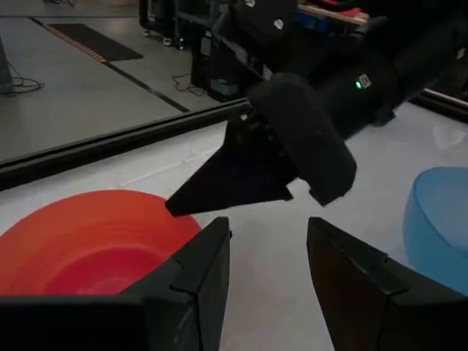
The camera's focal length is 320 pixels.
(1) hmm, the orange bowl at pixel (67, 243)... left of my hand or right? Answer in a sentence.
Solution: Relative to my fingers, the orange bowl at pixel (67, 243) is on my left.
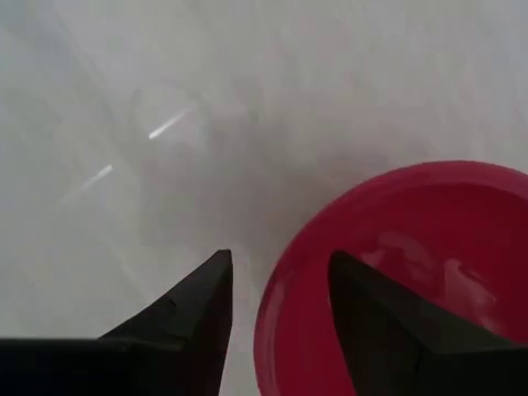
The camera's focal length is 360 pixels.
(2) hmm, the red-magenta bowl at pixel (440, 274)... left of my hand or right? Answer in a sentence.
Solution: Relative to my fingers, the red-magenta bowl at pixel (440, 274) is on my right.
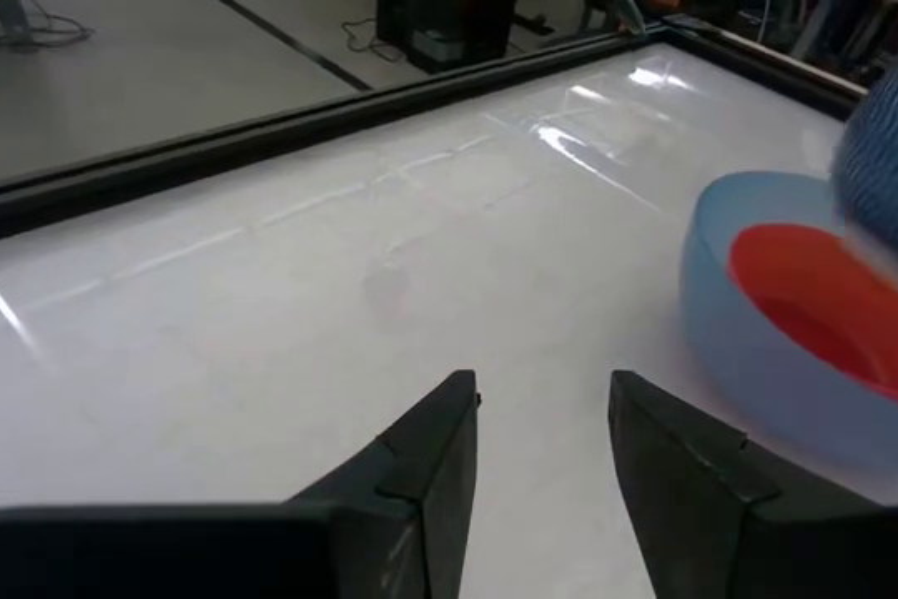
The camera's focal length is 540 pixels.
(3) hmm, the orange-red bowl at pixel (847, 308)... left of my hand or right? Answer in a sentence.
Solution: Relative to my fingers, the orange-red bowl at pixel (847, 308) is on my right.
